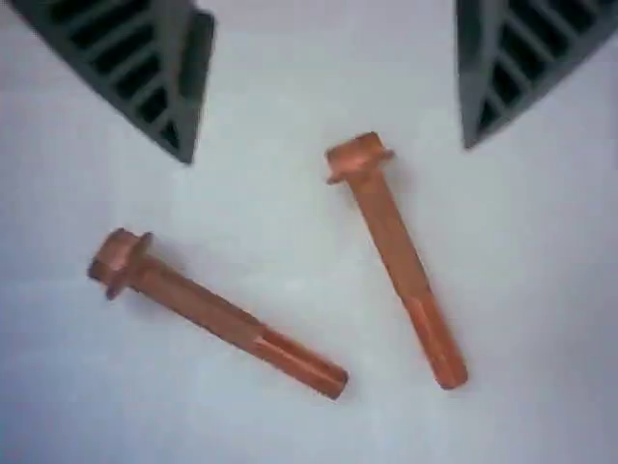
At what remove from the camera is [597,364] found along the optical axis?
0.836ft

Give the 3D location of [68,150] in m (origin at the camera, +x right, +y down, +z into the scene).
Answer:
(-0.136, -0.045, 0.260)

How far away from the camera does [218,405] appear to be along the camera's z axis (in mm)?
265

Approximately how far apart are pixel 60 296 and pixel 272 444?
15.5cm

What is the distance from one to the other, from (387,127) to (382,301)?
101mm

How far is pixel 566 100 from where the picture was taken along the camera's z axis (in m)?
0.25

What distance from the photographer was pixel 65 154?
0.26m

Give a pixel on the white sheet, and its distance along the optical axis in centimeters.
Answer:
(541,290), 25.4 centimeters

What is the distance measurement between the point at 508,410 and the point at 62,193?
0.29 meters

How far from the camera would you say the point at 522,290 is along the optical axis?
0.26 meters

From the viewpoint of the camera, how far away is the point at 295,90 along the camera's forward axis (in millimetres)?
255

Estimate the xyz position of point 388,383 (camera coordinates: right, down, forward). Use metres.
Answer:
(0.053, 0.093, 0.260)

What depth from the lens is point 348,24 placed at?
25.1 cm

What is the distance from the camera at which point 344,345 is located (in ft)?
0.85

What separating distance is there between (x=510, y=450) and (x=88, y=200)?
28.9 cm
